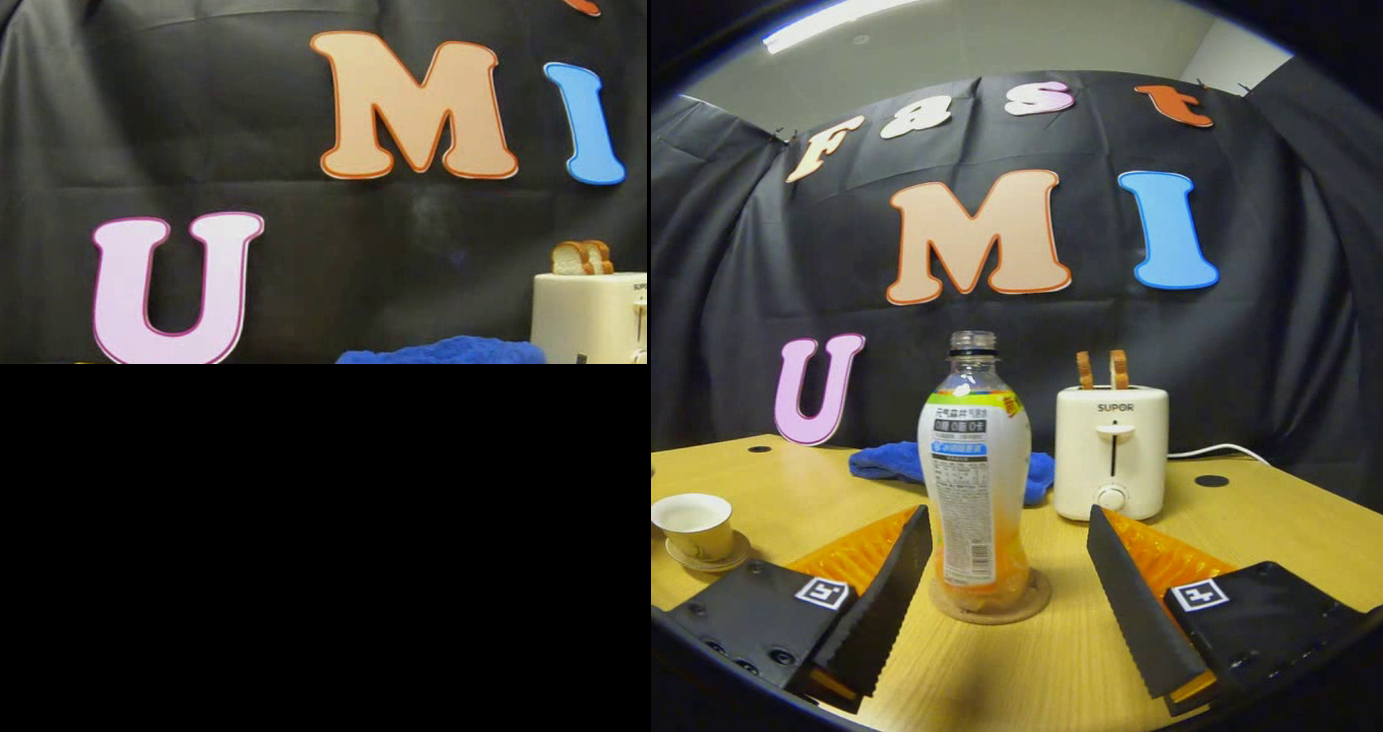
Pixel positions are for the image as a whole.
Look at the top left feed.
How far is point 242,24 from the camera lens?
0.72 meters

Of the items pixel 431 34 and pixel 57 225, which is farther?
pixel 431 34

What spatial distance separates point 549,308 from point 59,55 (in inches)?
39.32

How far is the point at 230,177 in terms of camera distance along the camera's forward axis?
0.63 metres

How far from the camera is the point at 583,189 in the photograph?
66.8cm

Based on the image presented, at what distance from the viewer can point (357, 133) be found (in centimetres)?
66.6

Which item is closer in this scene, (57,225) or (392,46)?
(57,225)

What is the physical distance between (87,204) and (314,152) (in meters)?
0.39

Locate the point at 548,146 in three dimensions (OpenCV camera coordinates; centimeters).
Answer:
(43.0, -10.1, 68.7)

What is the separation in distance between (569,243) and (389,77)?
0.43 meters

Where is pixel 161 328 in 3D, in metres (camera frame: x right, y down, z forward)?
(-0.256, 0.254, 0.549)

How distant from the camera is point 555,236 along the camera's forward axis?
2.111ft

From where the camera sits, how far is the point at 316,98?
2.247 feet

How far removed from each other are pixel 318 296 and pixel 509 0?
867 millimetres

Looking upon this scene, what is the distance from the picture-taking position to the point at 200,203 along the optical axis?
615 mm

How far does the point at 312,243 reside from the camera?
0.63 metres
